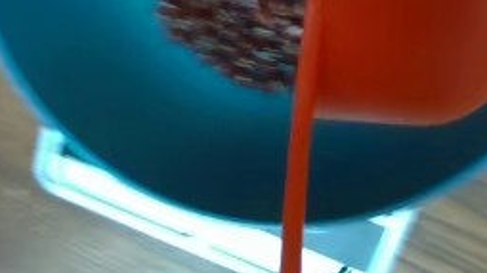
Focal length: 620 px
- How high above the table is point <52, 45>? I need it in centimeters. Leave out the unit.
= 8.7
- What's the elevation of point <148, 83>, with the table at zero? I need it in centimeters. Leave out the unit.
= 6.7
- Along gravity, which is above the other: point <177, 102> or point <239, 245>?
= point <177, 102>
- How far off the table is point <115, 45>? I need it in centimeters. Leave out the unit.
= 6.7
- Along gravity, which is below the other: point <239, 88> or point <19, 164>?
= point <19, 164>
